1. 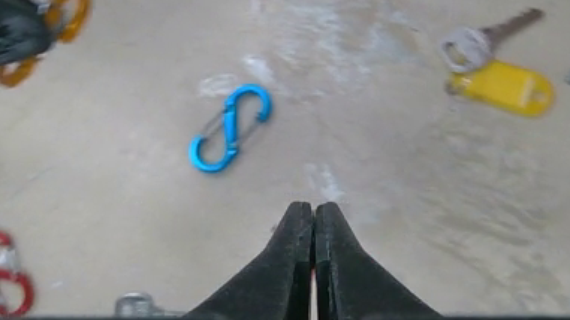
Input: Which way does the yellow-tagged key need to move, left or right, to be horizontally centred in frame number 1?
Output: left
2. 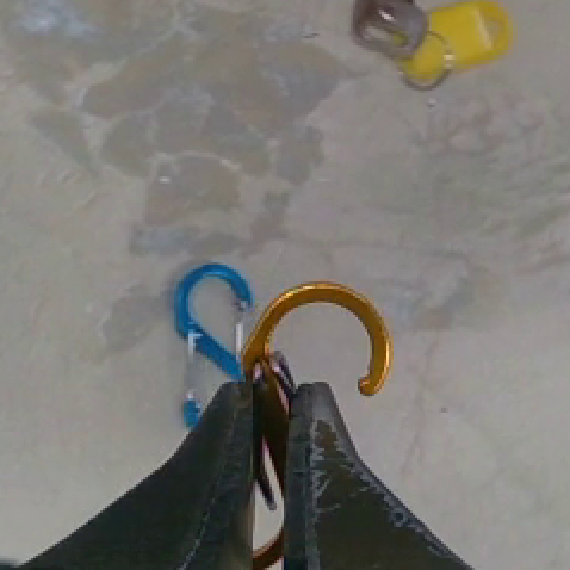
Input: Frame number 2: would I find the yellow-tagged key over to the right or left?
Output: right
